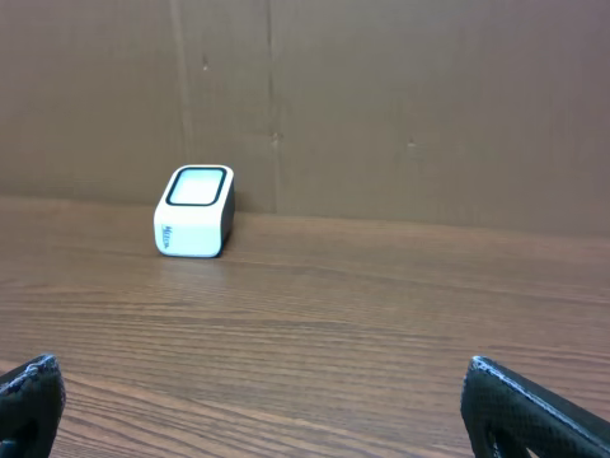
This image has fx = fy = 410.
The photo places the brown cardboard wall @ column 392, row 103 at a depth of 56.2 cm.
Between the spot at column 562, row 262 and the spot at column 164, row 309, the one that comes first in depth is the spot at column 164, row 309.
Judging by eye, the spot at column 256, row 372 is 34.8 cm from the camera.
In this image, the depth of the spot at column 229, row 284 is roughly 47.1 cm.
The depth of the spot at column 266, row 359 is 36.2 cm.
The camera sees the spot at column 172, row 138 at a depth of 64.3 cm.
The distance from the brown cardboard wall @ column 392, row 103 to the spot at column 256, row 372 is 39.1 cm.
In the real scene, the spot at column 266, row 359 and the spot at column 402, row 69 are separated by 39.9 cm, point to point.
